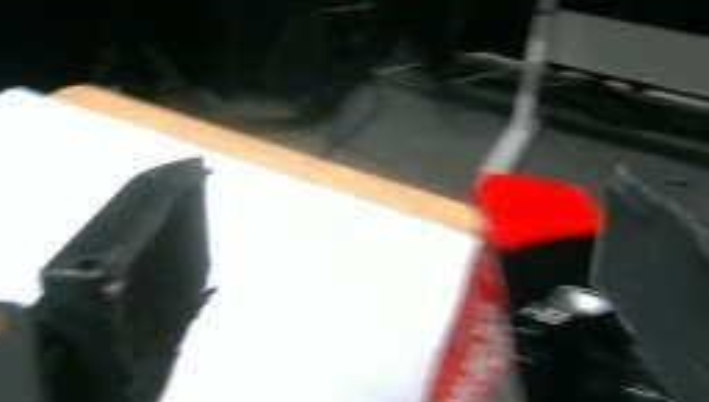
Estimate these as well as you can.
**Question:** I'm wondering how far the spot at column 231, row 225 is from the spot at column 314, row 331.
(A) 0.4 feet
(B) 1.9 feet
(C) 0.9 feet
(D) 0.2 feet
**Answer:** A

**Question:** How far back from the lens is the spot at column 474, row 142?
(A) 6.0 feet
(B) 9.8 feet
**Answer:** A

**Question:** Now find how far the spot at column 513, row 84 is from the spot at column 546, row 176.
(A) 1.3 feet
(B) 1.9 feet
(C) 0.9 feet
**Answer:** B

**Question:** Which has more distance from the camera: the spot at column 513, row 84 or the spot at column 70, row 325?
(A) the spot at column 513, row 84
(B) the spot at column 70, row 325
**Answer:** A

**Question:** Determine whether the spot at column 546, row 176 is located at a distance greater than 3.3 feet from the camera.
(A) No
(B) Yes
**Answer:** B

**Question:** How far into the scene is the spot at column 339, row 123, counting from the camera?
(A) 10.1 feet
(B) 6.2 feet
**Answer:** B

